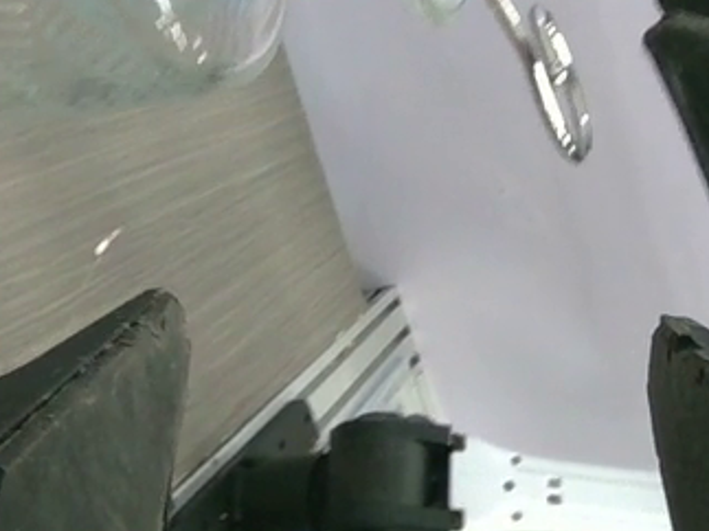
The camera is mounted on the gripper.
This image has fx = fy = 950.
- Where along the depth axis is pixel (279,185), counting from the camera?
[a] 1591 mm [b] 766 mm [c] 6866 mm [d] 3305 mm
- [b]
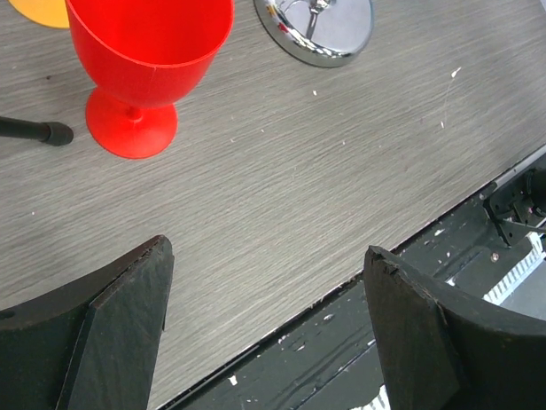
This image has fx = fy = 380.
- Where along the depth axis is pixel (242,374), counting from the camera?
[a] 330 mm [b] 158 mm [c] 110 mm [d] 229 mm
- [a]
